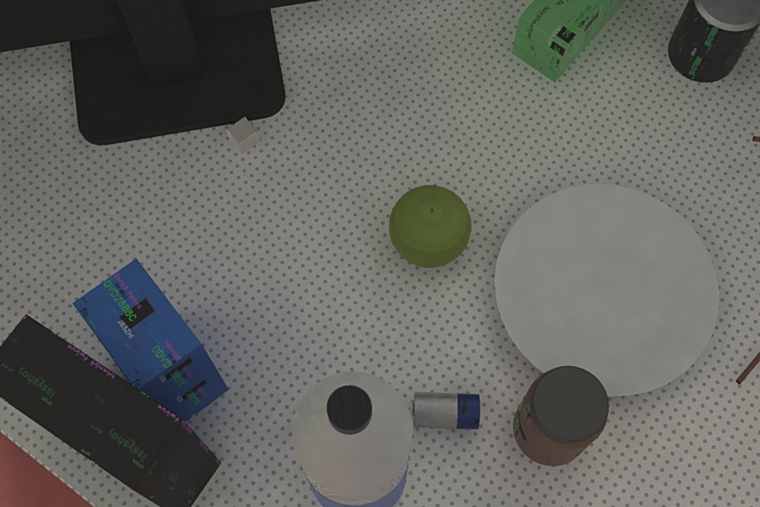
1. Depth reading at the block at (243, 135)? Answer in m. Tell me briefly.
It's about 1.078 m away.
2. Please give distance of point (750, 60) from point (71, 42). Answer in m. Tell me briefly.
0.734 m or so.
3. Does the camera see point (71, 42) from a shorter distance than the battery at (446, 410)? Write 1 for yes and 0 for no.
0
